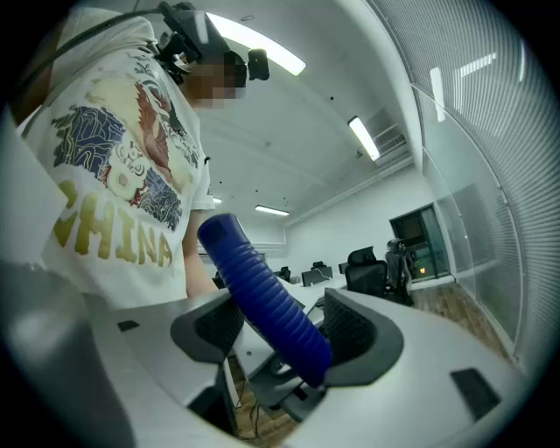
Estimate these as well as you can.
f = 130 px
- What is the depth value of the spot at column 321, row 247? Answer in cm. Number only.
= 430.9
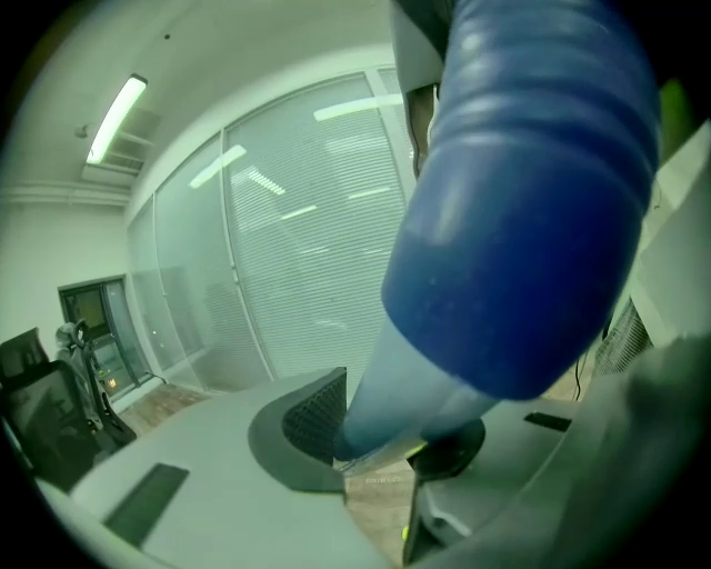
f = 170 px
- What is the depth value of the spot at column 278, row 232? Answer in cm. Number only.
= 99.6
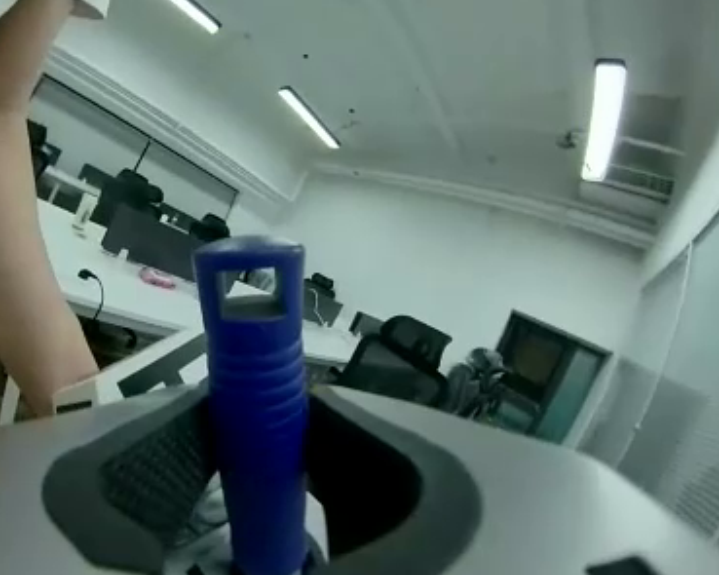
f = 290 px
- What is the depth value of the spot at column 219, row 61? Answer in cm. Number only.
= 313.0
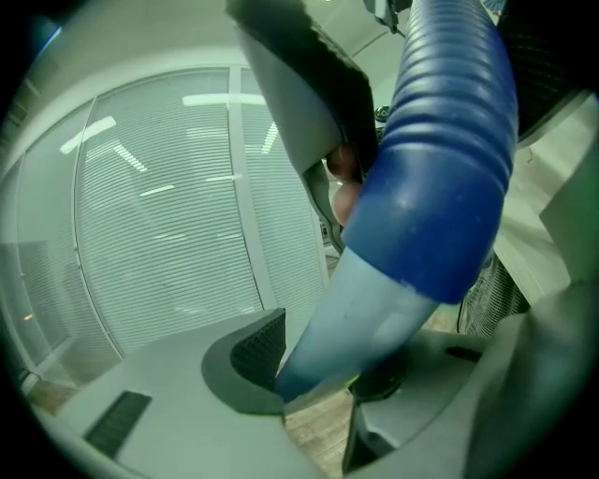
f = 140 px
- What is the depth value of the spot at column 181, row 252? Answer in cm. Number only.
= 66.6
